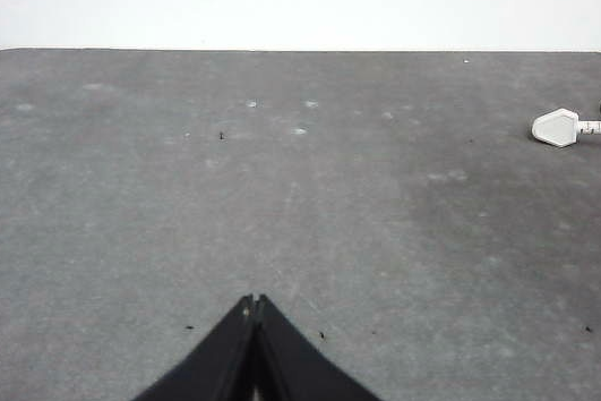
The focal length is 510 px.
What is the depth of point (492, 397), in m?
0.24
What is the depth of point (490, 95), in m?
0.57
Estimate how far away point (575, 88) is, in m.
0.59
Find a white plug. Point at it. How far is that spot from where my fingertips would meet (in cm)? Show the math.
Where the fingertips would meet: at (253, 311), depth ≈ 13.3 cm
White plug: at (559, 126), depth ≈ 46.3 cm
Forward = object depth − fingertip depth = 46.3 − 13.3 = 33.0 cm
Right of the fingertips ≈ 27.3 cm
Down from the fingertips ≈ -10.0 cm
Distance = √(forward² + right² + down²) = √(33.0² + 27.3² + (-10.0)²) = 44.0 cm
